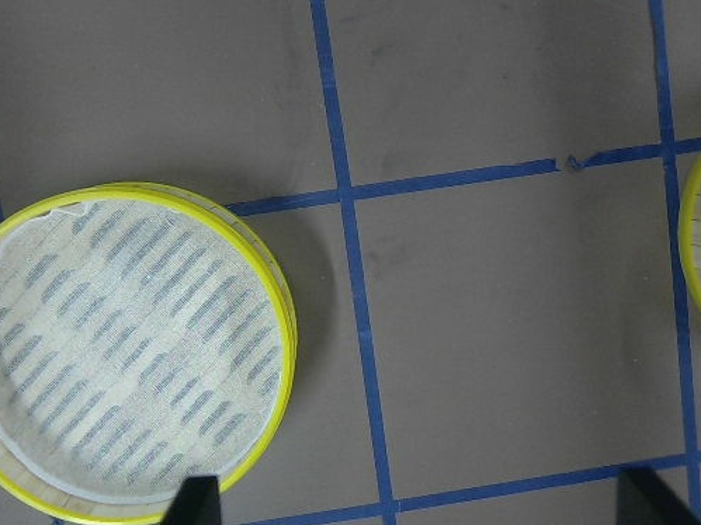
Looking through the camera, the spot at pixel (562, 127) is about 46 cm away.
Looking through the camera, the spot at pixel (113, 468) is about 46 cm away.
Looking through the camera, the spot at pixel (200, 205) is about 44 cm away.
